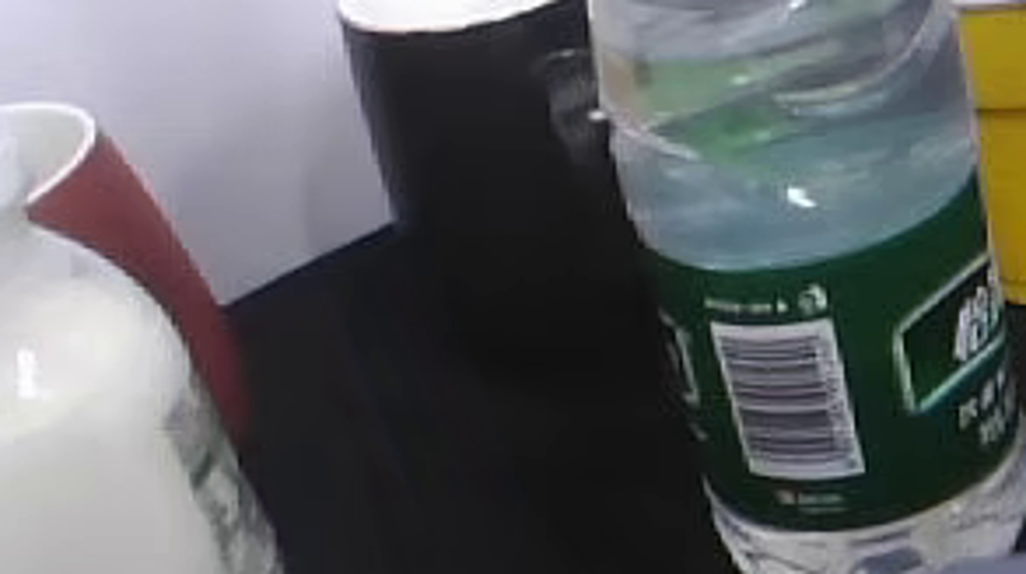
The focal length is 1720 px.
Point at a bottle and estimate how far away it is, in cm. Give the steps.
Pixel: (775, 26)
Edge pixels: (616, 131), (959, 65)
Size in pixels = √((959 − 616)² + (131 − 65)²) = 349 px
Actual size ≈ 5.4 cm
Depth = focal length × actual size ÷ size in pixels = 1720 × 5.4 ÷ 349 = 26.6 cm
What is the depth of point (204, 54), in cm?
44.4
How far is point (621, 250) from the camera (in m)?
0.372
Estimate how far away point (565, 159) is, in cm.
35.6
